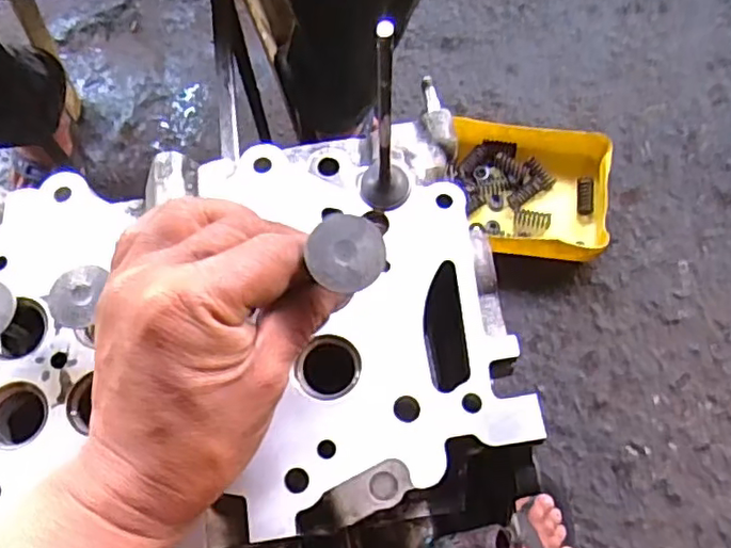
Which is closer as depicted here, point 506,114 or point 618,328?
point 618,328

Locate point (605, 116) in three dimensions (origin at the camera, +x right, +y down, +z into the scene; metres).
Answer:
(0.350, -0.229, 0.957)

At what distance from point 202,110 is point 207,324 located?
84.2 cm

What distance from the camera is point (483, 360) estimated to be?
0.304 m

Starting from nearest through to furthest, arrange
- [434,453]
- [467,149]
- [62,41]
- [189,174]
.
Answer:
[434,453] < [189,174] < [467,149] < [62,41]

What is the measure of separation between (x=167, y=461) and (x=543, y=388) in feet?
2.228

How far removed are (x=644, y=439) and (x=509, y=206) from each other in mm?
345

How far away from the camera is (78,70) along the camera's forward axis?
1.050 metres

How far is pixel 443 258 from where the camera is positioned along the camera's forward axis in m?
0.324

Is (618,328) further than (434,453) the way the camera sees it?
Yes

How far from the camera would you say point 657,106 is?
950mm

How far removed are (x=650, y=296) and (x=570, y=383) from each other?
16.1cm

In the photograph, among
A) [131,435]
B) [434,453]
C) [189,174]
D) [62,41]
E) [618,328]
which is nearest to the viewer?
[131,435]

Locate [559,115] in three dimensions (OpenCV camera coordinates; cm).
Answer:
(28.4, -23.2, 96.1)

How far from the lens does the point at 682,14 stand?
101.6 centimetres

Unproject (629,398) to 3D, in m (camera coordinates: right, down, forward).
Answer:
(0.329, 0.155, 0.822)

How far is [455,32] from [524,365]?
53.8 centimetres

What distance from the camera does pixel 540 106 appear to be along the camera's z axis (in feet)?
3.183

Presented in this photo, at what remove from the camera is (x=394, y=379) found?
30.3cm

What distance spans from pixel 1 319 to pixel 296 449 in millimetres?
143

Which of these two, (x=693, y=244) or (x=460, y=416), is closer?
(x=460, y=416)

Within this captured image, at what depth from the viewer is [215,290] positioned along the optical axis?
0.733ft

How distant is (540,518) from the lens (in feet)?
2.447
